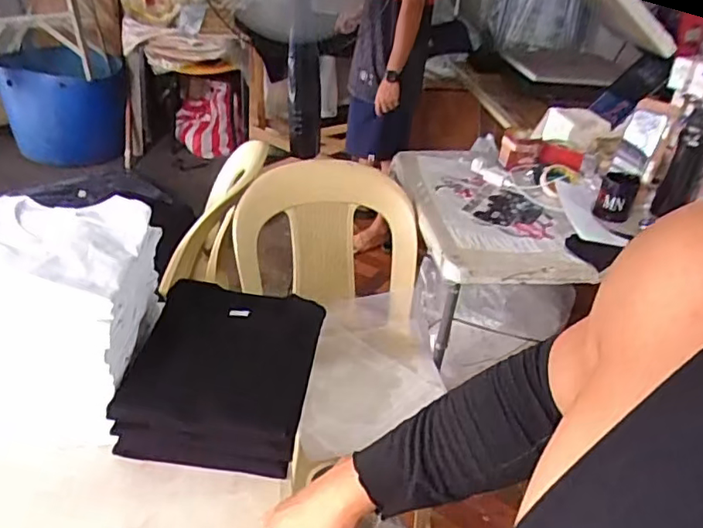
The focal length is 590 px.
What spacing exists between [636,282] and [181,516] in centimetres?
59.7

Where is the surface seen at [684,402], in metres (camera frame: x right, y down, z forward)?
(0.116, 0.048, 0.203)

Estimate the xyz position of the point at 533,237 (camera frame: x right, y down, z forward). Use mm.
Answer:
(418, -61, 1347)

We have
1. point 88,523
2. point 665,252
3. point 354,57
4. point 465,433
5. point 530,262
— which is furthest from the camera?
point 354,57

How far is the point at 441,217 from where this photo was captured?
136.9 centimetres

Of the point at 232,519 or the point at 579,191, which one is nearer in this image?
the point at 232,519

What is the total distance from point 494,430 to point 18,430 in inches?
23.59

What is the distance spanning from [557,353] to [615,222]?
3.788ft

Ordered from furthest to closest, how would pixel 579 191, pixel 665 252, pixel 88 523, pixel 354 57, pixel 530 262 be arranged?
pixel 354 57 > pixel 579 191 > pixel 530 262 > pixel 88 523 > pixel 665 252

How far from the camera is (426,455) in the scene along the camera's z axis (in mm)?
462

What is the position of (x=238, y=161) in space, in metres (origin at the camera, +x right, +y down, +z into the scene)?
(-0.320, -0.290, 1.657)

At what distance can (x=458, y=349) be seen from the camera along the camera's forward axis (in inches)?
72.61

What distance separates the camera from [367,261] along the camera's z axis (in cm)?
274.3

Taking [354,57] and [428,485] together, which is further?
[354,57]

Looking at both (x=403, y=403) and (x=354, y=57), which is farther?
(x=354, y=57)

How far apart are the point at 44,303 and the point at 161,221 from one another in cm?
114.1

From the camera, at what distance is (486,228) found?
52.62 inches

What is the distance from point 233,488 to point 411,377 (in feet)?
2.307

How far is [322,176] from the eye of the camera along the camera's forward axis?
1.340m

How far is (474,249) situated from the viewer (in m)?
1.243

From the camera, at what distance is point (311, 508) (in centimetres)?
49.4

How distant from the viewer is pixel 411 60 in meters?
2.320

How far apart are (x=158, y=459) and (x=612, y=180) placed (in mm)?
1181
